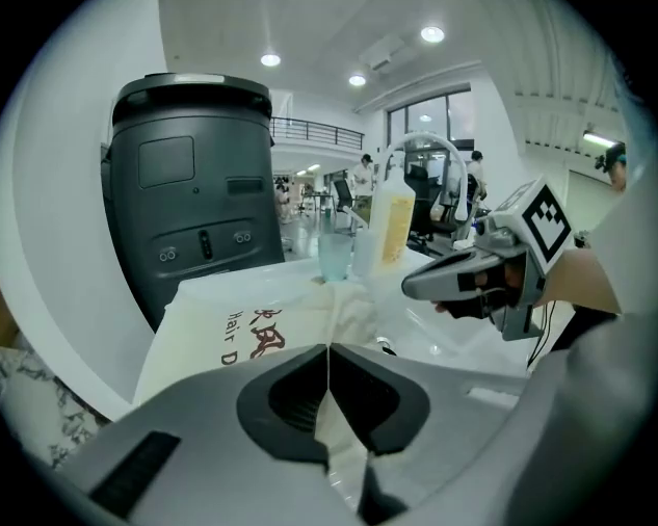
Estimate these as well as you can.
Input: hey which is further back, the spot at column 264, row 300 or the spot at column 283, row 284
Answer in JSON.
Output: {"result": "spot at column 283, row 284"}
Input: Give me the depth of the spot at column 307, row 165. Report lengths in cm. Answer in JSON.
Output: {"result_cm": 478.6}
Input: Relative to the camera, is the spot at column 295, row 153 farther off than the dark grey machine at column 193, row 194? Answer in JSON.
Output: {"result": true}
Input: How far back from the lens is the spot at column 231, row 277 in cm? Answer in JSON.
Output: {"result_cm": 31.8}
